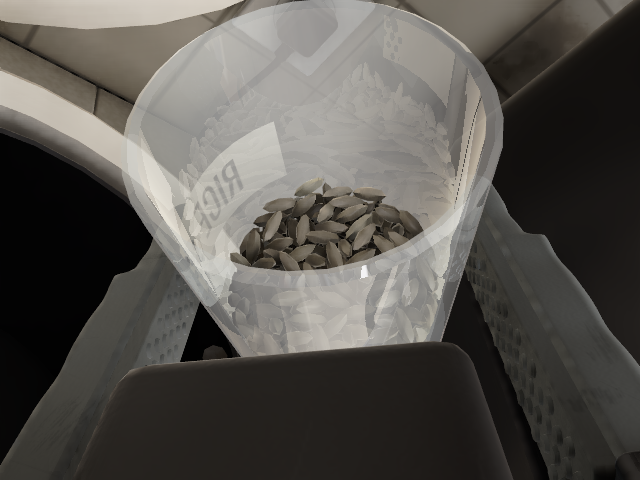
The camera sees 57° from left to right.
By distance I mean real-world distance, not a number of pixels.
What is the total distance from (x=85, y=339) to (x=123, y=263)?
5.99 inches

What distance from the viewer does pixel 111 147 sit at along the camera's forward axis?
0.795 ft

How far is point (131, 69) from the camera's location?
0.49 m

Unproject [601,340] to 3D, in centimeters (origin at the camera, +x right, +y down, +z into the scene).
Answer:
(4.6, 1.6, 9.5)

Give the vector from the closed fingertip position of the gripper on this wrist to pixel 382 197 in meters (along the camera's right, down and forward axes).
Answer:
(0.016, -0.005, 0.001)

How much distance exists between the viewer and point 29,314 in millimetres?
285

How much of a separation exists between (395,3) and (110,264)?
33.8cm

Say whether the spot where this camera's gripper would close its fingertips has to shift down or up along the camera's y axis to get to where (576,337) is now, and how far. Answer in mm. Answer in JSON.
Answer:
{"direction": "down", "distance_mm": 23}

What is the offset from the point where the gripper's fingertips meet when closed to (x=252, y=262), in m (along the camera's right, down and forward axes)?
(-0.022, 0.014, 0.003)

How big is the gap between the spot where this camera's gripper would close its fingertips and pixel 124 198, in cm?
11.2

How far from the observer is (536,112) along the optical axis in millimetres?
331

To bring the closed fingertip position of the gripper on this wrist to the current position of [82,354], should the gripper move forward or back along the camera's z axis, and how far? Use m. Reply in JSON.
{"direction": "back", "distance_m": 0.061}

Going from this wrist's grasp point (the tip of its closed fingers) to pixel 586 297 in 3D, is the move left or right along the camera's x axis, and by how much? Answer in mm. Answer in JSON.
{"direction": "right", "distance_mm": 46}

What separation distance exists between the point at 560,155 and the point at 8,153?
0.26m

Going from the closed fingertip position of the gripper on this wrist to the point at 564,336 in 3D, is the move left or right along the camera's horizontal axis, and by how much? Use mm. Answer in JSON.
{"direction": "right", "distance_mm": 38}

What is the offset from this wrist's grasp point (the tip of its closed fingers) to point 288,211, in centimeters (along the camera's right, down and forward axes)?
(-1.2, -0.2, 0.8)

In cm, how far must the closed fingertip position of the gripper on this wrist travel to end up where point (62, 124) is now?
12.9

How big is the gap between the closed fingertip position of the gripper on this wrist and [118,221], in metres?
0.12

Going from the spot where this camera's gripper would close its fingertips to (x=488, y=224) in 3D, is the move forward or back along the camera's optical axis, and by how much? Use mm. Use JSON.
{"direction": "back", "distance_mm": 34}

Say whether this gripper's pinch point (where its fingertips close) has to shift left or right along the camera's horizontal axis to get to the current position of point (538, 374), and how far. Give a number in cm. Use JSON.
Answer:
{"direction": "right", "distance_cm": 3.3}
